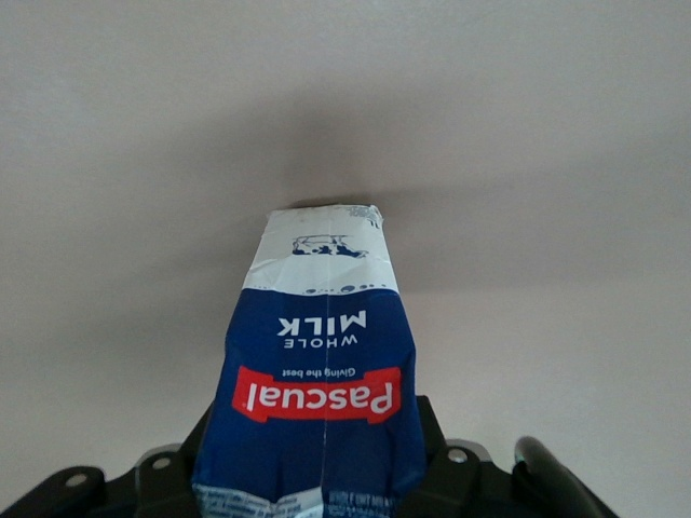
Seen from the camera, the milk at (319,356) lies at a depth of 5.2 in.
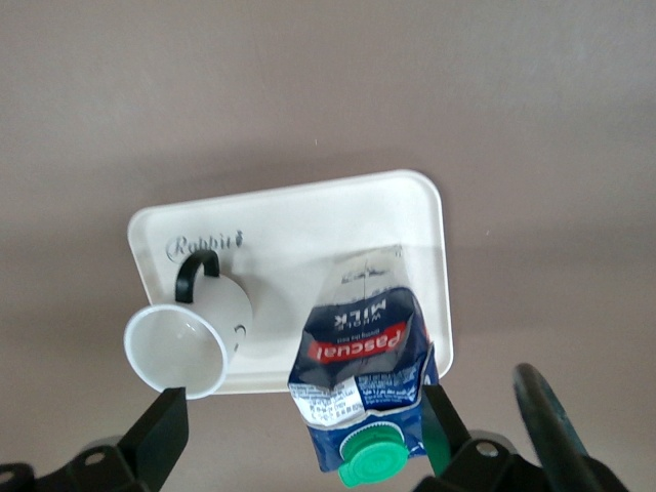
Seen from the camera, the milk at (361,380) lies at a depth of 7.2 in.
